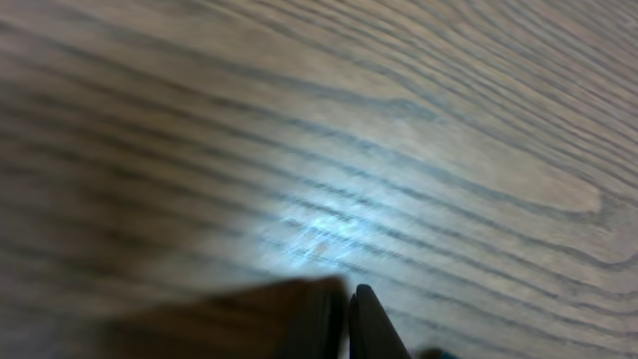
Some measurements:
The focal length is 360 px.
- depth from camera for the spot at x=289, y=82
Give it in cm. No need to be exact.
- That's 10 centimeters.
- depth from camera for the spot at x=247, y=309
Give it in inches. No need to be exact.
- 4 inches from the camera.
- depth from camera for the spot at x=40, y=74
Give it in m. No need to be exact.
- Maybe 0.09 meters.
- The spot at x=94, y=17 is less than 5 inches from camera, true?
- yes
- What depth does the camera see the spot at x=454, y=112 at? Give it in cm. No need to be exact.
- About 12 centimeters from the camera.
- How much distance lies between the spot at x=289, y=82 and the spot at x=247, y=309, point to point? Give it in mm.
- Best guess: 62 millimeters.
